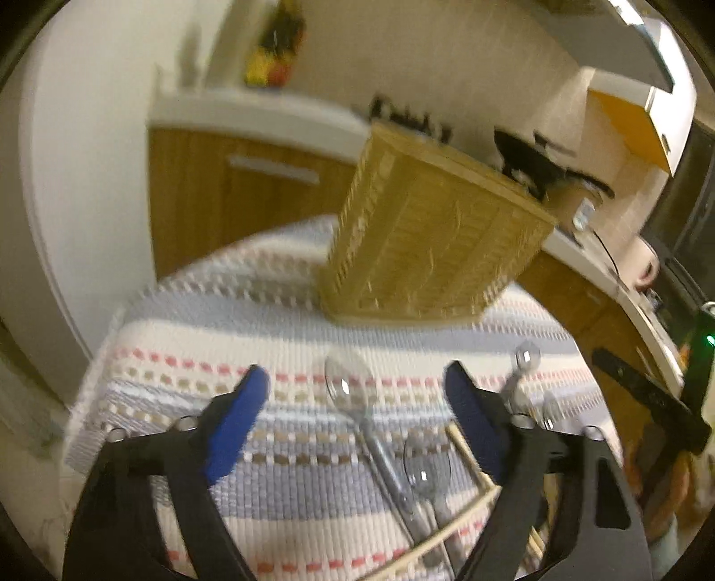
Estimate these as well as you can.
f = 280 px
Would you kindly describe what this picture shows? A gripper reaches over a striped cloth in a kitchen, with several spoons and some thin sticks near a yellowish basket, and a counter behind.
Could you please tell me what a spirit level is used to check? Whether a surface is level or plumb
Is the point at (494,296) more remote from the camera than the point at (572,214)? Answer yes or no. No.
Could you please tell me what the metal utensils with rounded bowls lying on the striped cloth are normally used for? Eating or stirring food
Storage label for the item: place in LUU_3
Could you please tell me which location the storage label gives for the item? LUU_3
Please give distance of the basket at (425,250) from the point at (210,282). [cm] 17 cm.
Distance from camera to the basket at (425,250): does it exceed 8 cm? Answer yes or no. Yes.
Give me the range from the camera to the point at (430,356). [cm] 23 cm.
